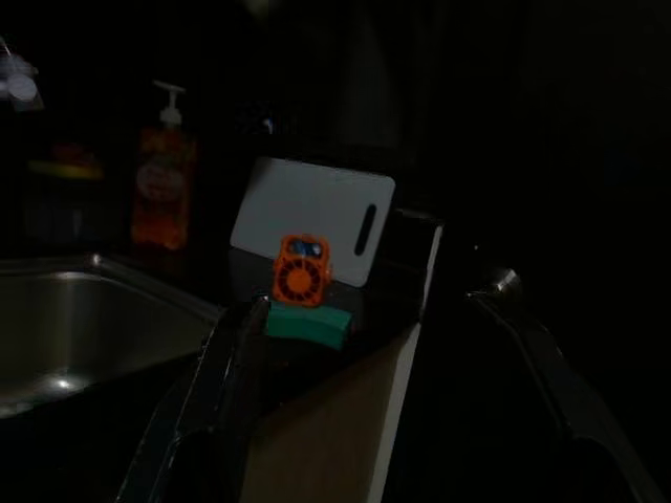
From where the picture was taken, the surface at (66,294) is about 61.8cm away.
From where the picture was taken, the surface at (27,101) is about 50.2cm away.
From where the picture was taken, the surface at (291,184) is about 82.6cm away.
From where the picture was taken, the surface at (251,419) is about 8.8cm away.
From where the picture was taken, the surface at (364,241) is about 73.2cm away.
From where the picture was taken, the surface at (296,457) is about 51.2cm away.
